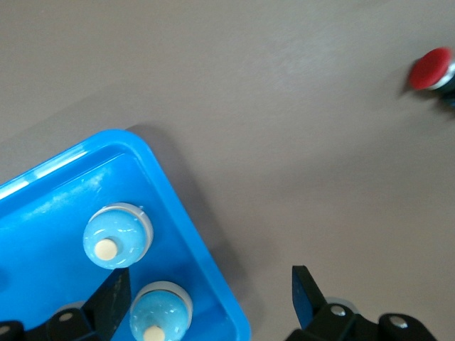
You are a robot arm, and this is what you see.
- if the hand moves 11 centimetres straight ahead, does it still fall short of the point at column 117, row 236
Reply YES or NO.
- NO.
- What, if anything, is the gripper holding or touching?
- Nothing is visibly held between the gripper's fingers, although it is unclear whether the left finger is touching a light-blue object beside it.
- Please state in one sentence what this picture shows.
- The picture shows a blue tray holding two light-blue rounded objects with white parts, with black gripper fingers at the lower edge and a red-topped object at the upper right on a plain greyish surface.
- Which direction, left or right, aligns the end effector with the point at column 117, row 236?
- The lateral correction needed for the point at column 117, row 236 is to the left.
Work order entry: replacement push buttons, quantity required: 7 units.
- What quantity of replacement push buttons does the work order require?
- 7 units
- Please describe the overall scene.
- A bright blue tray with raised, rounded edges occupies the lower left of a plain greyish-beige surface and contains two light-blue rounded objects, each with a white rim and a pale round knob. Two black gripper fingers with visible screws extend into the lower part of the view. At the upper right, an object with a red top, a silvery ring and a dark body is partly cut off by the edge of the photo.
